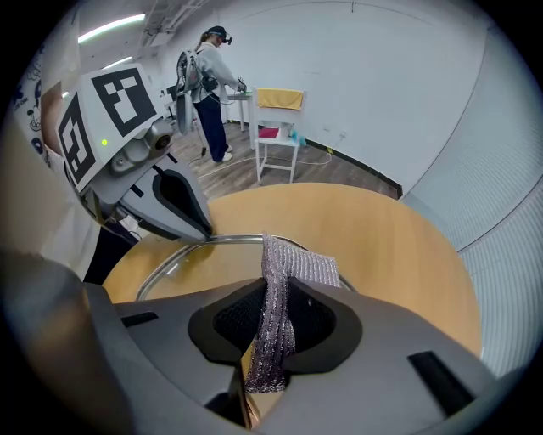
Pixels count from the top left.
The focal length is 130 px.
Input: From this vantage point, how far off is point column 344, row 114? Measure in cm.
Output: Roughly 126.2 cm from the viewpoint.
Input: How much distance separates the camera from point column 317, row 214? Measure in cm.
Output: I'd say 20.6 cm.
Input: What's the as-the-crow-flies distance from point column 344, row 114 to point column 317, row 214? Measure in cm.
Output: roughly 185.1 cm
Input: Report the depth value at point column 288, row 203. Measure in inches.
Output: Point column 288, row 203 sits about 8.5 in away.
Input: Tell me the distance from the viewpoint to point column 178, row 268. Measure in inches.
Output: Looks like 5.5 in.
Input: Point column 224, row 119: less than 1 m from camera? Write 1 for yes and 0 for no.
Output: 0
